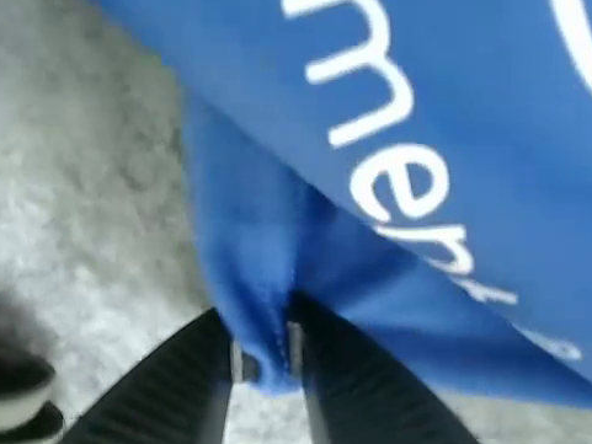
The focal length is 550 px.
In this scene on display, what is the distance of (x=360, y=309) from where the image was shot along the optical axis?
0.123 metres

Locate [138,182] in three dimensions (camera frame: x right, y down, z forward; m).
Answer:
(-0.030, -0.008, 0.107)

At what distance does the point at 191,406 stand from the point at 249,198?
0.039 m

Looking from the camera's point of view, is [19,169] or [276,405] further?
[276,405]

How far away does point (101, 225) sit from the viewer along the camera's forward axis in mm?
112

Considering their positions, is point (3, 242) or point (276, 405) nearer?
point (3, 242)

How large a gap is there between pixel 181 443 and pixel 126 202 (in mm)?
47

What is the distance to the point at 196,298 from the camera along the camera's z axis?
0.122 m

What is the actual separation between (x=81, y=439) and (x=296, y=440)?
0.249 feet

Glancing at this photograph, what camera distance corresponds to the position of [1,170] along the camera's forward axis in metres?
0.105

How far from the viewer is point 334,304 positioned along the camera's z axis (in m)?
0.122

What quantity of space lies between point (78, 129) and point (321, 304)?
6.1 cm

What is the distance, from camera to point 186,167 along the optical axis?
106 millimetres

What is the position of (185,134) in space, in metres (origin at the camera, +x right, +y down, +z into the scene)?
(-0.020, -0.016, 0.103)

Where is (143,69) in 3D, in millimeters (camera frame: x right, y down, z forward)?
(-26, -26, 97)

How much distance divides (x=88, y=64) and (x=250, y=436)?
0.101m

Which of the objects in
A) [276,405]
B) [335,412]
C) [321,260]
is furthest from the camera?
[276,405]

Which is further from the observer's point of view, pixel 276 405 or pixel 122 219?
pixel 276 405

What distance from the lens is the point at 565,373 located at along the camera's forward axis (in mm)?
132

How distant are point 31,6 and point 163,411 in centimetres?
7.0

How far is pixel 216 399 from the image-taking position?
10.1cm

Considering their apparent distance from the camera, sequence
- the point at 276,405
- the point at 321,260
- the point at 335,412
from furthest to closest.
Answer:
the point at 276,405, the point at 321,260, the point at 335,412

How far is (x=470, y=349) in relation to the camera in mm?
129
